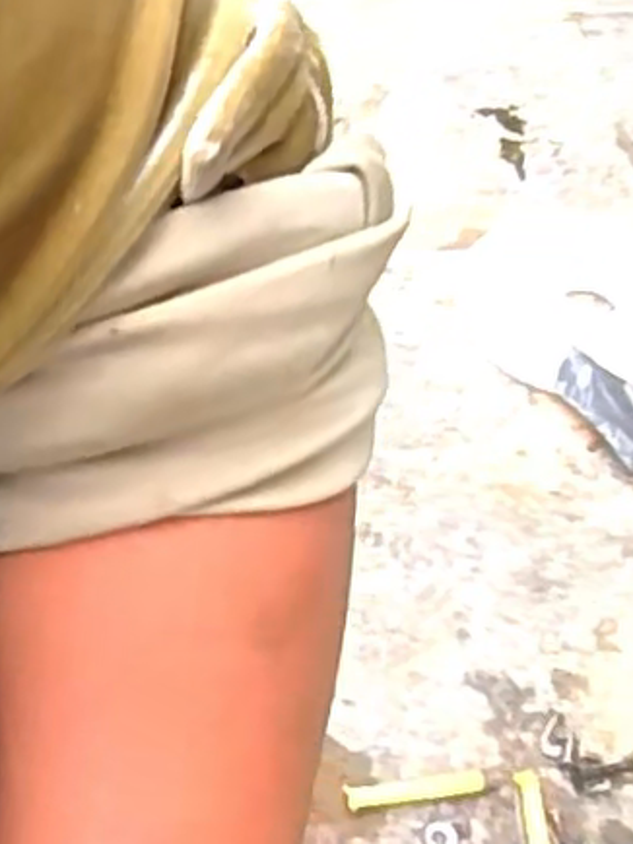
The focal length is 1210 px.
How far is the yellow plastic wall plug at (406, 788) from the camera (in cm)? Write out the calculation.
Edges: (345, 800), (486, 781)
Real size ≈ 6.6 cm
Apparent size = sqrt((486 - 345)^2 + (800 - 781)^2) = 142 px
Depth = focal length * real size / apparent size = 1210 * 6.6 / 142 = 56.2 cm
